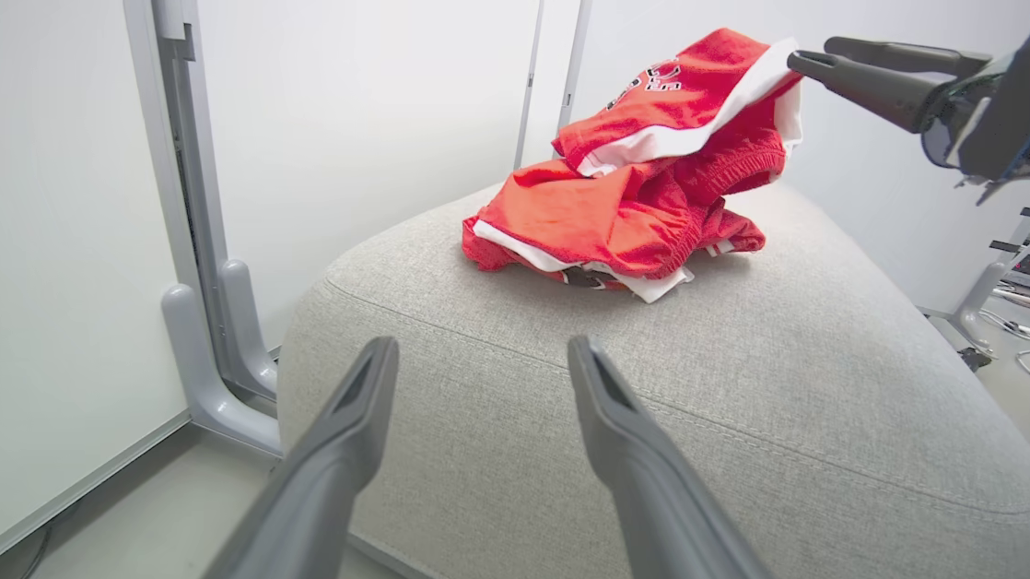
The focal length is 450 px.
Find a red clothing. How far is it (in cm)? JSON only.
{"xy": [637, 203], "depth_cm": 31.1}
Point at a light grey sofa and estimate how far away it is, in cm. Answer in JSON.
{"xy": [739, 387], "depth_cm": 26.0}
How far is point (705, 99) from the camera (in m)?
0.314
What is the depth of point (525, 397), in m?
0.279
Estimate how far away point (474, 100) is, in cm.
104.9
